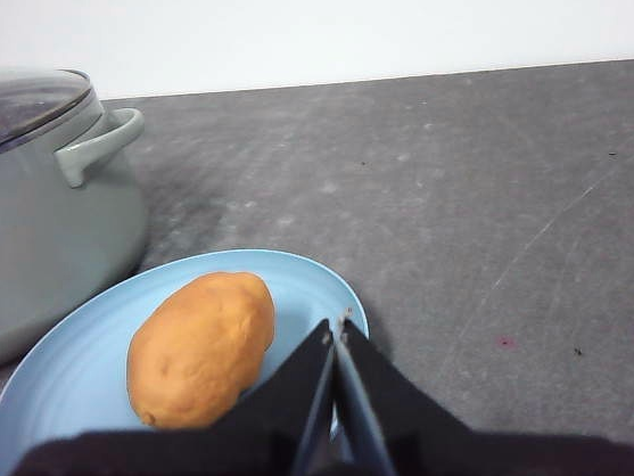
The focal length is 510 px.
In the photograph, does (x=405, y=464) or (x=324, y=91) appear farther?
(x=324, y=91)

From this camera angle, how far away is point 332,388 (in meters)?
0.12

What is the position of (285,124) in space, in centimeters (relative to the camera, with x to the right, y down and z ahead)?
(-4.0, -14.2, 64.4)

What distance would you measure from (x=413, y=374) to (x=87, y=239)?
22.1 centimetres

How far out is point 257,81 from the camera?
2.624 feet

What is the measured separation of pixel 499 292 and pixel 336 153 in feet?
0.90

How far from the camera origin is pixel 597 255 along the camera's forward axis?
0.33m

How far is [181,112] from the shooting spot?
29.93 inches

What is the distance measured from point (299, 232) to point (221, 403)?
0.19 meters

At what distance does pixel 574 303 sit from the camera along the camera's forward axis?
0.978 ft

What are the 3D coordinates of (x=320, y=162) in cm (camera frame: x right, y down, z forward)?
(0.4, -7.9, 53.1)

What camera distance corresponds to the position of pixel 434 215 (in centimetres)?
40.4

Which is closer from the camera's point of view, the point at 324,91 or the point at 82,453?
the point at 82,453

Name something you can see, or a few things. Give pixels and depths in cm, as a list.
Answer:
- potato (203,347): 24.7 cm
- plate (66,377): 31.1 cm

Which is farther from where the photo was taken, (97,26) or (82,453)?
(97,26)

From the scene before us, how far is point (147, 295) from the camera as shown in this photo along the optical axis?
356 mm

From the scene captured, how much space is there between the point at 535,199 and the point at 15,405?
37.2cm

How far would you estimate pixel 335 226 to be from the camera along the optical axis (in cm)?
42.0
